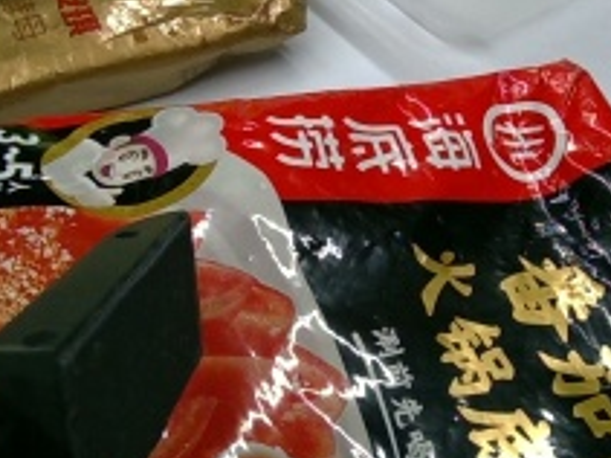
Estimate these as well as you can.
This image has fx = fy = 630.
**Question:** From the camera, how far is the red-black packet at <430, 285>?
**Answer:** roughly 14.8 centimeters

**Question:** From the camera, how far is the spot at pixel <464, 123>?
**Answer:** roughly 17.4 centimeters

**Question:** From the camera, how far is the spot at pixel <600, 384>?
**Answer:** roughly 13.6 centimeters

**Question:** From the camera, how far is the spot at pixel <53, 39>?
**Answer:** roughly 19.1 centimeters

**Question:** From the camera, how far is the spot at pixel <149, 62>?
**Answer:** roughly 19.9 centimeters

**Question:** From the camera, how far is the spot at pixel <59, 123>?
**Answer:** roughly 16.2 centimeters

